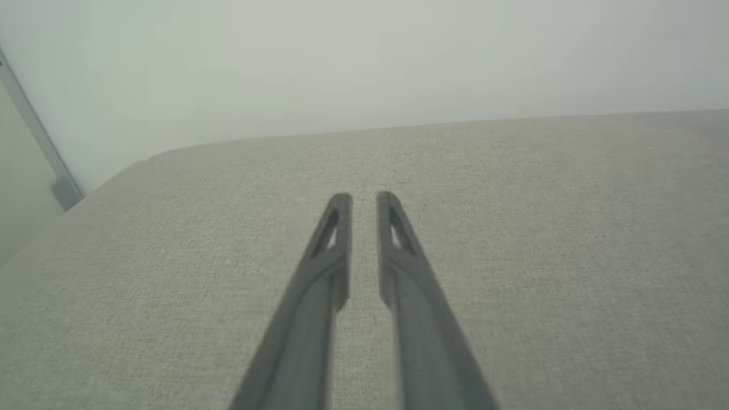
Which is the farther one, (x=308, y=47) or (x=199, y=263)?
(x=308, y=47)

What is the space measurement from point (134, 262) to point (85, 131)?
2.092 ft

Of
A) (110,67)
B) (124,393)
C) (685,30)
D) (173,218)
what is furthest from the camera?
(110,67)

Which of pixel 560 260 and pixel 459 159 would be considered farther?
pixel 459 159

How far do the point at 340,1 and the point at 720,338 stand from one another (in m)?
0.620

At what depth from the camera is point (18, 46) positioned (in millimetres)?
650

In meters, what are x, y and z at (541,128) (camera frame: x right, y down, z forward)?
(0.227, -0.098, 0.432)

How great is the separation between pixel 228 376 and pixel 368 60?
555 mm

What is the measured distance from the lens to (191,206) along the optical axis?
1.227ft

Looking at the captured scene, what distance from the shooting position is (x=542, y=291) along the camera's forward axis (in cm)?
23.4

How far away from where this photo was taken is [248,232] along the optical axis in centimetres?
32.0

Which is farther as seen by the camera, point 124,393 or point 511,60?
point 511,60

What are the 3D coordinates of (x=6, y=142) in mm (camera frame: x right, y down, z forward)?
(-720, -125, 688)

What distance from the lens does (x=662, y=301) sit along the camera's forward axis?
0.216 meters

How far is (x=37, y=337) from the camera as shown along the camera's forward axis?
0.856ft

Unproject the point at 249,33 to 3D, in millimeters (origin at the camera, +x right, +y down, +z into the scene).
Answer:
(-206, -308, 610)

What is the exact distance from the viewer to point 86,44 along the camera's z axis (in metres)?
0.642

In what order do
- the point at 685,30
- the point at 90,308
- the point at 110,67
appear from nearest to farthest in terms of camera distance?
1. the point at 90,308
2. the point at 685,30
3. the point at 110,67

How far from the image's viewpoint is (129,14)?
60.4cm

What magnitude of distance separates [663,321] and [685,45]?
641mm

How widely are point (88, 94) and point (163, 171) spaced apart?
42.0 cm

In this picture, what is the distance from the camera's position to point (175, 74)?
2.182 feet

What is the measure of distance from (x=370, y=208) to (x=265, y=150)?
0.219 meters
